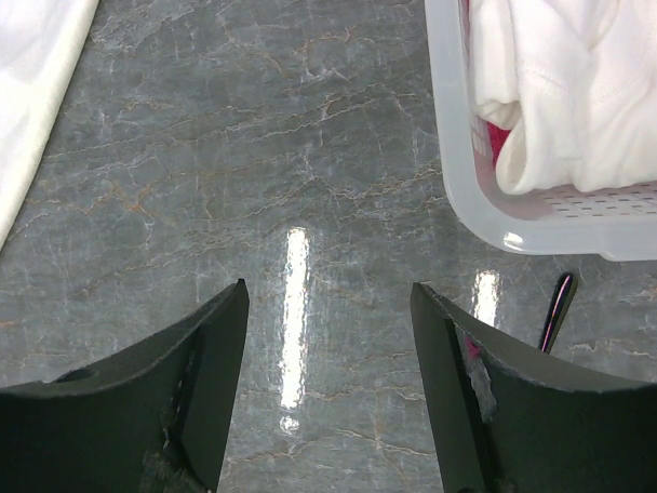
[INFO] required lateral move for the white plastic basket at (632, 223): right
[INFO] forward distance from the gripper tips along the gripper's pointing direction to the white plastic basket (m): 0.033
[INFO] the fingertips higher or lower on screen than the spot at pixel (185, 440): higher
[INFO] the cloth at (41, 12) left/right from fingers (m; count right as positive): -0.251
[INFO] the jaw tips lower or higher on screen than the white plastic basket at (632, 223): lower
